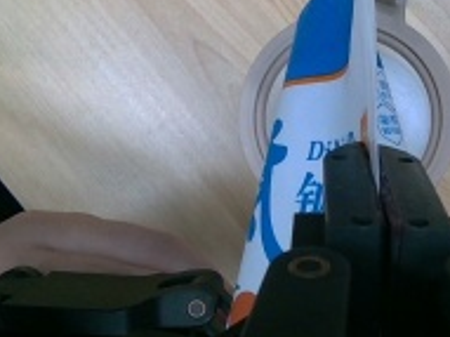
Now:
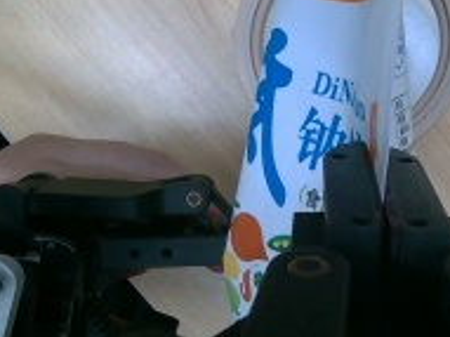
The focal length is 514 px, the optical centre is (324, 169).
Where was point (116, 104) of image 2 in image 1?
[115, 154]
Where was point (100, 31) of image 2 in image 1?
[101, 83]
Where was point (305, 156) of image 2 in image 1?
hidden
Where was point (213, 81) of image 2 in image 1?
[210, 134]
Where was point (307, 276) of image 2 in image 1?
on the gripper
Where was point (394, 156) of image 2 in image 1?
on the gripper
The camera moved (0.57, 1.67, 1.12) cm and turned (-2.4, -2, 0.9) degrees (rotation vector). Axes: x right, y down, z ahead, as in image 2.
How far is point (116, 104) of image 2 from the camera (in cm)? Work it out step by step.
Same point in image 1: (115, 154)
Lens distortion: small
With the camera's turn undone = (115, 154) rotated by (2.4, 2, -0.9) degrees = (135, 136)
Disparity in y = 136 - 104 = 32 px
Pixels from centre = 136 - 169 = -33 px
Depth = (focal length * move down - pixels from centre * move ahead) / disparity = (514 * 1.67 - (-33) * 1.12) / 32 = (858.38 - (-36.96)) / 32 = 895.34 / 32 = 28.0 cm
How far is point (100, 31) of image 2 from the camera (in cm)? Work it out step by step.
Same point in image 1: (101, 83)
Lens distortion: small
With the camera's turn undone = (101, 83) rotated by (2.4, 2, -0.9) degrees = (119, 65)
Disparity in y = 65 - 31 = 34 px
Pixels from centre = 65 - 169 = -104 px
Depth = (focal length * move down - pixels from centre * move ahead) / disparity = (514 * 1.67 - (-104) * 1.12) / 34 = (858.38 - (-116.48)) / 34 = 974.86 / 34 = 28.7 cm
